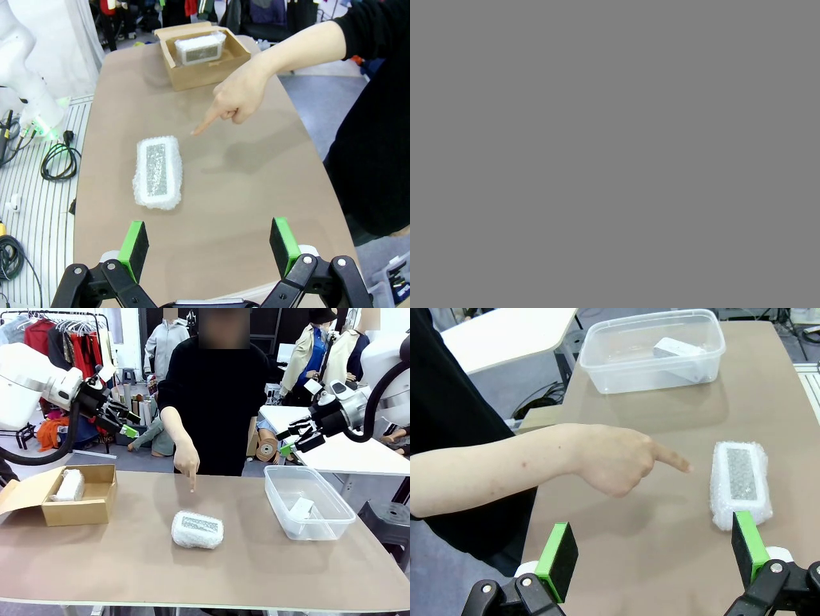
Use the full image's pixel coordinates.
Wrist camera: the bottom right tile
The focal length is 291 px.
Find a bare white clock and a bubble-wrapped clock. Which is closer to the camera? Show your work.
Bare white clock: at (678, 350), depth ~ 65.3 cm
Bubble-wrapped clock: at (740, 484), depth ~ 43.4 cm
Compare the depths: 43.4 < 65.3
Closer to the camera: bubble-wrapped clock
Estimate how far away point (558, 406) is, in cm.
171.8
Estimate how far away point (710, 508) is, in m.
0.459
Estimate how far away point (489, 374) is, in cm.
256.7
